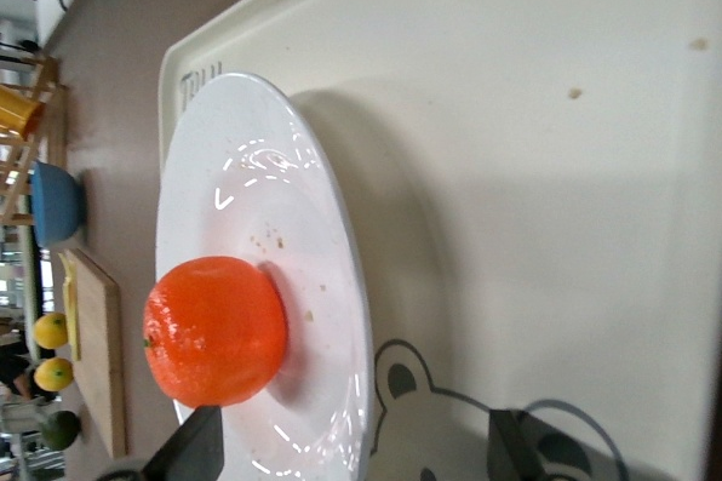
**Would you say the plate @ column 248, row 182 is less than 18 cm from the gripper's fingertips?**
yes

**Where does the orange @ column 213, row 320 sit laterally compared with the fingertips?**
Looks like 6.8 cm left.

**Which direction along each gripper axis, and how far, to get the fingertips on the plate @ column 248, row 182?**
Move the gripper 5.9 cm left, 8.5 cm up and 8.1 cm forward.

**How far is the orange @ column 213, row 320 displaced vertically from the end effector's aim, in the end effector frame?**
It's 2.3 cm up.

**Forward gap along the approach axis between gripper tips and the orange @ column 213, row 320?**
Something like 4.8 cm.

